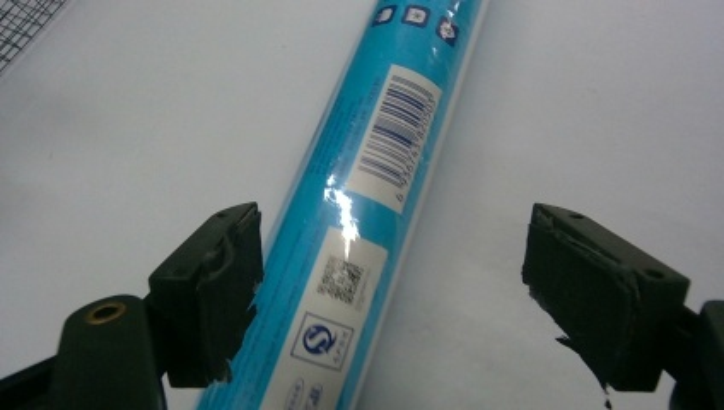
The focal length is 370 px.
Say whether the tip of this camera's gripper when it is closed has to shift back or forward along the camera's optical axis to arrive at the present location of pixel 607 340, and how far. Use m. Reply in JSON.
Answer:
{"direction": "back", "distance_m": 0.044}

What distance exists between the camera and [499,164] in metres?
0.197

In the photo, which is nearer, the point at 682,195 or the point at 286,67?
the point at 682,195

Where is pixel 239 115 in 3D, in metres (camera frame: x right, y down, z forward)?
(-0.079, -0.058, 0.242)

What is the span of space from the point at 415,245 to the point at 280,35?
17.8cm

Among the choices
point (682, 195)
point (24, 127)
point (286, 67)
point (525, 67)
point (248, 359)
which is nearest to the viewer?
point (248, 359)

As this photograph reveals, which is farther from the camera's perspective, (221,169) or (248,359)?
(221,169)

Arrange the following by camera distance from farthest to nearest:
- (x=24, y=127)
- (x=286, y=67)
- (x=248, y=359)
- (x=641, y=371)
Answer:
(x=24, y=127) → (x=286, y=67) → (x=248, y=359) → (x=641, y=371)

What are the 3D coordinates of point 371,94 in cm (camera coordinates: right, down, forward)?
(0.4, -4.6, 15.5)

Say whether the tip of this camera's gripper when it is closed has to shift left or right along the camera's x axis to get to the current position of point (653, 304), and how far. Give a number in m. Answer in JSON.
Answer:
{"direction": "right", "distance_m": 0.041}

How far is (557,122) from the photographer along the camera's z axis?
199mm

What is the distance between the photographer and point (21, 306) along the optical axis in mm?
223

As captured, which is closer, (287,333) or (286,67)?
(287,333)

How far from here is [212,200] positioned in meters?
0.224

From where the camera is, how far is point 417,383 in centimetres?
16.9

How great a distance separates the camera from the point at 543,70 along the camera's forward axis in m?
0.211

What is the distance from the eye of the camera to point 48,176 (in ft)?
0.835

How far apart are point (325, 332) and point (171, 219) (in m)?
0.145

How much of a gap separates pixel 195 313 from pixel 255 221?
0.096ft

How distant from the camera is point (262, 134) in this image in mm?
234

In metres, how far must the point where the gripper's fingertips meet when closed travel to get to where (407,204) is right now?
0.040

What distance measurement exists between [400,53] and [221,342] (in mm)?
135

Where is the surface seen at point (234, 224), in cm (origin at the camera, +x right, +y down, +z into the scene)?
(-2.8, 0.4, 8.3)

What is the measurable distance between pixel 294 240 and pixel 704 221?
185mm

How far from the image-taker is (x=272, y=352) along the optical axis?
0.125 m

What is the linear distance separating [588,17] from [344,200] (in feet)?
0.638

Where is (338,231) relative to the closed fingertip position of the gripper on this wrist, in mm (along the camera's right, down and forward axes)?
(-17, 3, 25)
